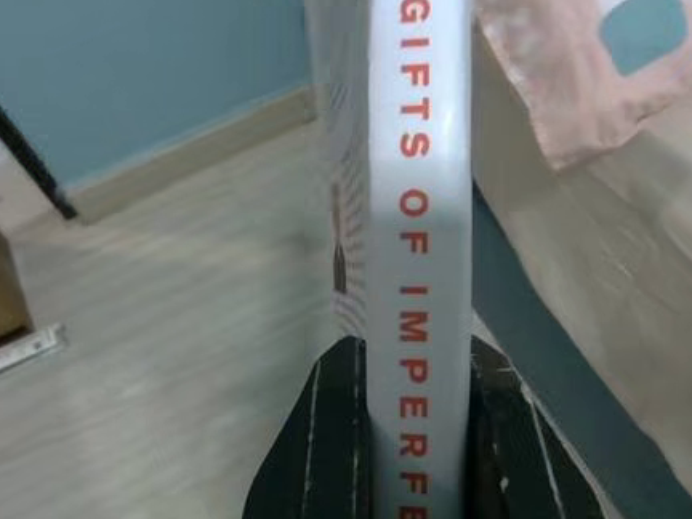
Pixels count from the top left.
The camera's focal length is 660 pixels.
Input: How much distance lies between point (593, 263) and the wood-look floor at (132, 465), point to point? Roughly is fine.
Output: About 590 millimeters.
Input: Is the white paperback book at (417, 226) nearer to the camera than the wood-look floor at (132, 465), or the other way round?
Output: The white paperback book is nearer.
Input: What's the depth to point (377, 391)? Roughly is fine.
Output: Maybe 73 millimeters.
